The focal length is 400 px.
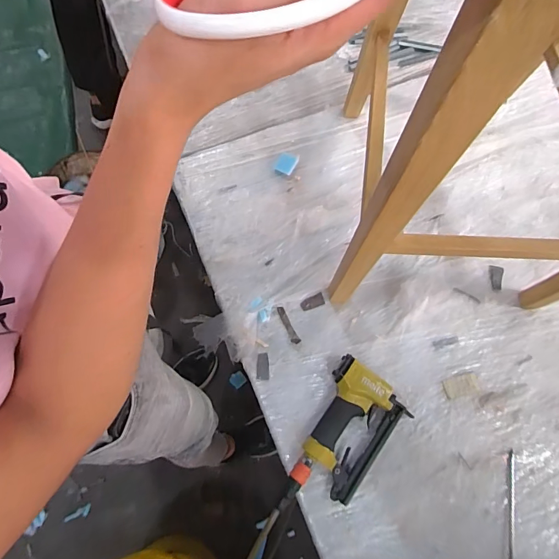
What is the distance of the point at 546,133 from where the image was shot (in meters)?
0.87

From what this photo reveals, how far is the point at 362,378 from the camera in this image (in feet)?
2.17

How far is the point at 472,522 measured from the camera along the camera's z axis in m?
0.63

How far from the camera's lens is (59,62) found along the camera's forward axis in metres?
1.66

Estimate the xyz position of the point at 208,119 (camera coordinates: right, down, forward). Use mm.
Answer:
(-155, -350, 869)

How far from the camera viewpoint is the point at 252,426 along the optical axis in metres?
1.18

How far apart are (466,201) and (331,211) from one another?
10.80 inches

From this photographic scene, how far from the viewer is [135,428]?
50.1 cm

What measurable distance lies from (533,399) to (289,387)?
1.386ft

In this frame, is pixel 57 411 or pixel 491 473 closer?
pixel 57 411

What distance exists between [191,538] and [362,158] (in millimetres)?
1074

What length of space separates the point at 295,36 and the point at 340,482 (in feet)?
2.07

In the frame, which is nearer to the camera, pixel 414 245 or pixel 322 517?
pixel 414 245

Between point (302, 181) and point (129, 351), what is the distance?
625 millimetres

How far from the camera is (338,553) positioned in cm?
62.8

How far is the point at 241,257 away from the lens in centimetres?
77.0

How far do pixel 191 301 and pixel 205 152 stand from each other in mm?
611

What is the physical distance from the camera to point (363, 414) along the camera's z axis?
67.4 centimetres

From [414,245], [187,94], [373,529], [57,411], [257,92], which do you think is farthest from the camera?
[257,92]

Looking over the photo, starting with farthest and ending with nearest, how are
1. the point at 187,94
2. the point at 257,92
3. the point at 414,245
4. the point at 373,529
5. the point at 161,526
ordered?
the point at 161,526
the point at 257,92
the point at 373,529
the point at 414,245
the point at 187,94

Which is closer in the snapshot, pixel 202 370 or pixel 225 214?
pixel 225 214

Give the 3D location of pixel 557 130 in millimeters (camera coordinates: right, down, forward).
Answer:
(596, -320, 872)

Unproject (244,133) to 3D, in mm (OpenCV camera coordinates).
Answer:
(-77, -313, 860)
